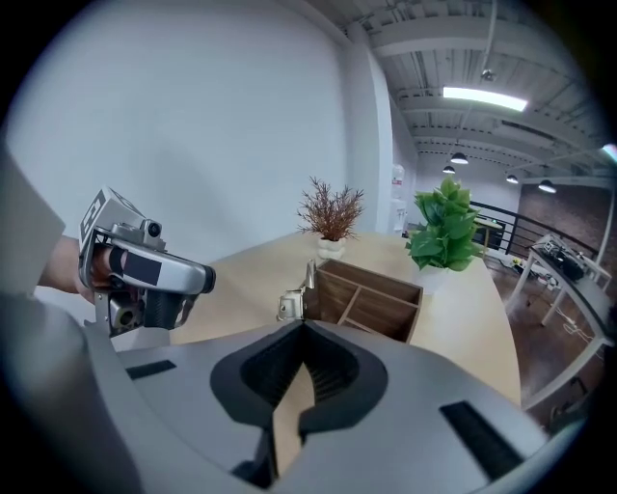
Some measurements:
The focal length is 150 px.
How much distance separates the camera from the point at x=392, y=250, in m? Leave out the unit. 0.576
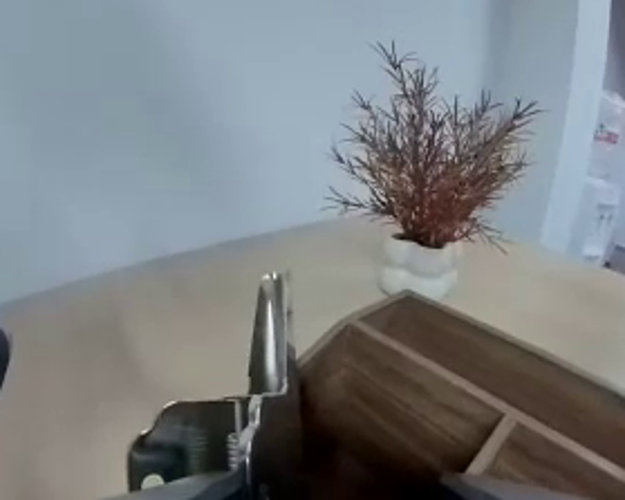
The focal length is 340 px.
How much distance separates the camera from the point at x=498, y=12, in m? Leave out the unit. 0.967
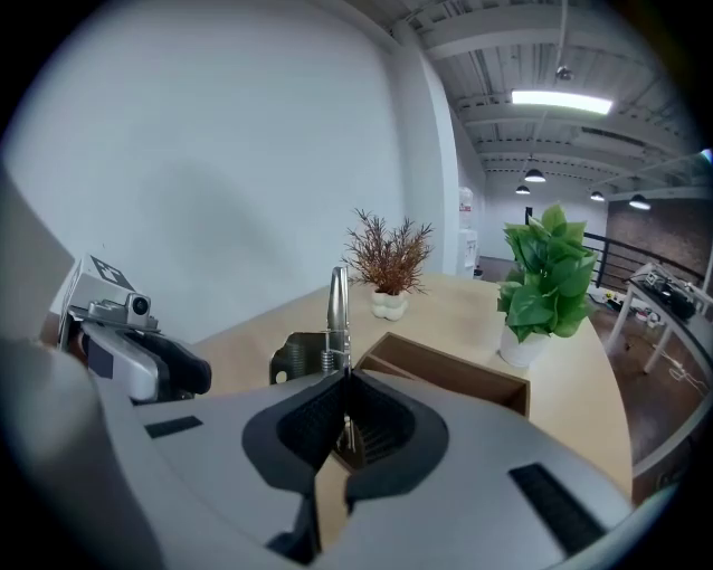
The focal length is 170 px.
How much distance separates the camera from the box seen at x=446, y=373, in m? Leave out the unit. 0.189
